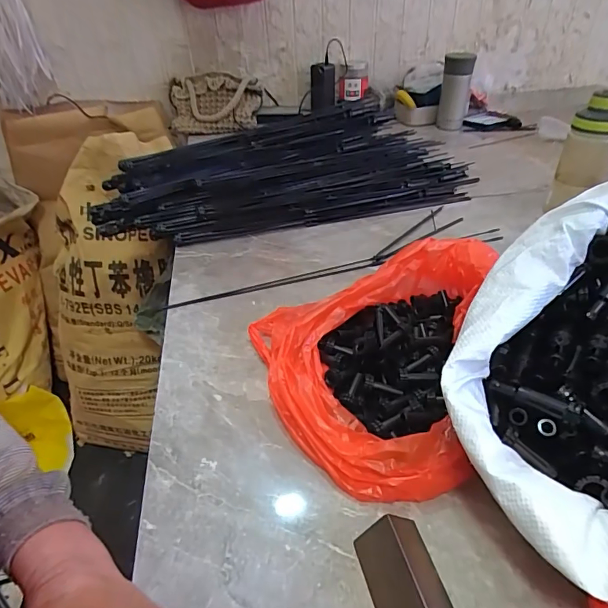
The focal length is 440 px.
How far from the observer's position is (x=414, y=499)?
13.88 inches

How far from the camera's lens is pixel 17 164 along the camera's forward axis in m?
1.43

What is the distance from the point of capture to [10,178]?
1.46 metres

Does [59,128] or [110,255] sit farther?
[59,128]

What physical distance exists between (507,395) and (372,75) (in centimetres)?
127.6

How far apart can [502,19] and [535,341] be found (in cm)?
136.1

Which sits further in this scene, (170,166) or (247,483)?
(170,166)

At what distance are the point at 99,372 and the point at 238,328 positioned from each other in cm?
79.6

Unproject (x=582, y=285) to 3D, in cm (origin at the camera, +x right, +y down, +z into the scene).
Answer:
(24.8, -1.7, 39.4)

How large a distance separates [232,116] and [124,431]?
3.110ft

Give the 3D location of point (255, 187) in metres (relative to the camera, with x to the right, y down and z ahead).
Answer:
(-0.087, -0.208, 0.788)

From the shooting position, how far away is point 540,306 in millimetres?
364

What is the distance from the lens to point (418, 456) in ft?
1.13

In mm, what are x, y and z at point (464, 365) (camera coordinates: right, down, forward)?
(126, 48, 347)

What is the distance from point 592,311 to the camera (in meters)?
0.38

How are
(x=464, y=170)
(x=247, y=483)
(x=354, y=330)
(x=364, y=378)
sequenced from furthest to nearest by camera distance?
(x=464, y=170) > (x=354, y=330) > (x=364, y=378) > (x=247, y=483)

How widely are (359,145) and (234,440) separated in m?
0.71

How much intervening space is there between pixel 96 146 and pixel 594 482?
43.38 inches

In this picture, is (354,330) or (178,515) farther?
(354,330)

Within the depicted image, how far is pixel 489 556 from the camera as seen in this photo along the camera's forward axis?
0.32 m

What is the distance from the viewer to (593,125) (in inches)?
26.78

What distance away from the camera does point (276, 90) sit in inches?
57.99

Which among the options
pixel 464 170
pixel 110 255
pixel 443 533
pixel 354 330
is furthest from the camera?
pixel 110 255
